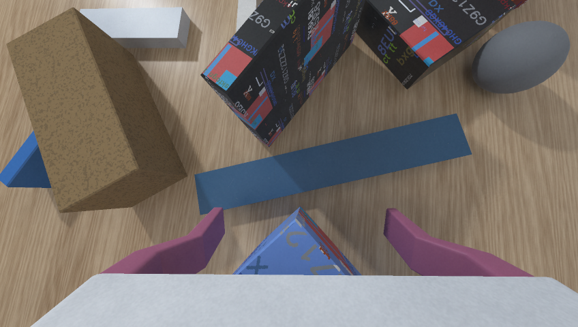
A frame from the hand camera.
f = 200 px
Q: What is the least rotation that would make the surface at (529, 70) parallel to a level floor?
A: 52°
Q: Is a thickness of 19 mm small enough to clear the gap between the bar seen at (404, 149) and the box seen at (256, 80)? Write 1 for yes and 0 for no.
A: 0
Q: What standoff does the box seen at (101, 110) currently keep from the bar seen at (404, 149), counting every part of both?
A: 11 mm
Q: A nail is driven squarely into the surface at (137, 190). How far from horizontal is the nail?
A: 0°
